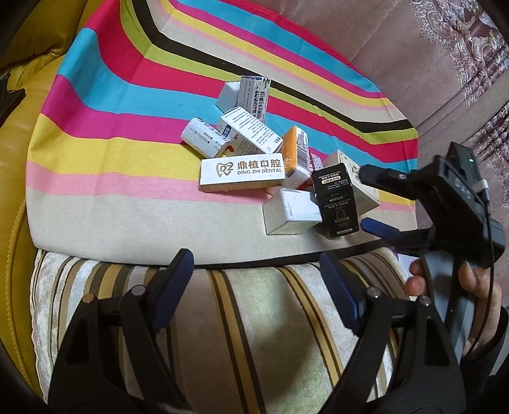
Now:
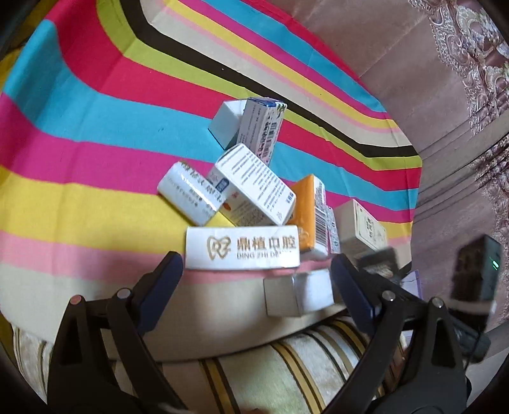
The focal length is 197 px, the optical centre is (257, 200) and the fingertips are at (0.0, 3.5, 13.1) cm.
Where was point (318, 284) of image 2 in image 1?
[305, 201]
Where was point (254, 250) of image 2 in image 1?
[250, 168]
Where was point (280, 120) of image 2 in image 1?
[267, 90]
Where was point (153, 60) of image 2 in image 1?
[167, 59]
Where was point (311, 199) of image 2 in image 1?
[294, 140]
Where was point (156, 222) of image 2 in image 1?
[179, 160]
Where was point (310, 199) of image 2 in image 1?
[294, 140]
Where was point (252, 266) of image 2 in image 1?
[249, 178]
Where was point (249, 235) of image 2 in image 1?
[246, 160]
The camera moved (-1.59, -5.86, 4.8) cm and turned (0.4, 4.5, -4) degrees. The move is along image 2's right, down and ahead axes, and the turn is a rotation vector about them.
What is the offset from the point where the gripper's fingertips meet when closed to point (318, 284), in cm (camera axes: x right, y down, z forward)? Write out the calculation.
In image 1: (305, 201)
Lens distortion: too large to triangulate
Depth by eye: about 13.2 cm
Right of the camera: about 4.6 cm
Down from the camera: about 6.3 cm
From the fingertips = (right, down, depth) - fingertips = (4.6, 6.3, 13.2) - (0.0, 3.5, 13.1) = (4.6, 2.8, 0.1) cm
Would closing now pinch that exact spot? no
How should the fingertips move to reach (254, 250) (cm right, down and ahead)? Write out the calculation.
In image 1: (250, 168)
Lens distortion: small
Without the rotation = (250, 168) rotated by (-0.4, -4.5, 4) degrees = (237, 168)
Shift in y = 168 - 250 = -82 px
Pixels from centre = 168 - 200 = -32 px
Depth = (focal length * move down - pixels from centre * move ahead) / shift = (197 * (-5.86) - (-32) * 4.8) / (-82) = (-1154.42 - (-153.6)) / (-82) = -1000.82 / (-82) = 12.2 cm
Right of the camera = (x - centre x) * depth / focal length = (254 - 257) * 12.2 / 197 = -0.2 cm
Down from the camera = (y - centre y) * depth / focal length = (250 - 200) * 12.2 / 197 = 3.1 cm
From the fingertips = (right, down, depth) - fingertips = (-0.2, 3.1, 12.2) - (0.0, 3.5, 13.1) = (-0.2, -0.4, -0.9) cm
Would closing now pinch that exact spot? yes
